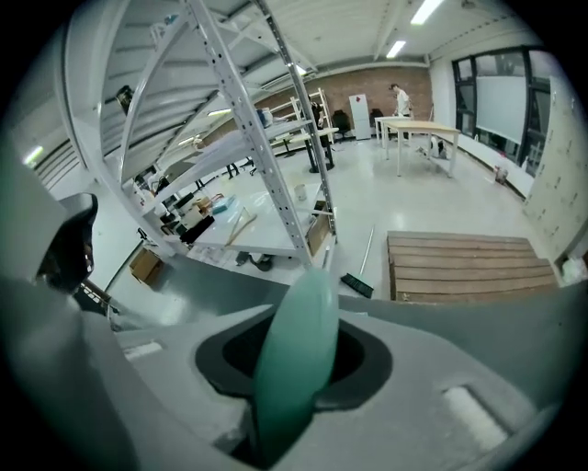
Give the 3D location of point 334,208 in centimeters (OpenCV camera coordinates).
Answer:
(50.2, -36.3, 170.9)

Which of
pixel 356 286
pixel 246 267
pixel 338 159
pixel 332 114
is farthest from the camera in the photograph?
pixel 332 114

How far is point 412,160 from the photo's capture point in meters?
2.058

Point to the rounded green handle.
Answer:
[295, 360]

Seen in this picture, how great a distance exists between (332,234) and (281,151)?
554.4 centimetres

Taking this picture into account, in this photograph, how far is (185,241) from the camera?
3.112 feet

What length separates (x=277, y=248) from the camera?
604 mm

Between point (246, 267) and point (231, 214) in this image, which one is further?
point (246, 267)

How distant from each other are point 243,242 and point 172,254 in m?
1.669

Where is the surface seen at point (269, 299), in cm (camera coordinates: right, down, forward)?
(-14.9, 36.2, 76.0)

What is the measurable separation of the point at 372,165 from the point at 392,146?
61.16 inches

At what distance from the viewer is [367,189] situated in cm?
179.2

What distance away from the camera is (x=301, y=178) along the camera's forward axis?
8.970 ft

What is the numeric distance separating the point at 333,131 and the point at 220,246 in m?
2.536

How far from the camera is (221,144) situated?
0.437 m

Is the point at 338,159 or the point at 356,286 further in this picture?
the point at 338,159

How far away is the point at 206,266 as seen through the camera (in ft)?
3.799

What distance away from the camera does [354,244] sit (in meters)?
1.238
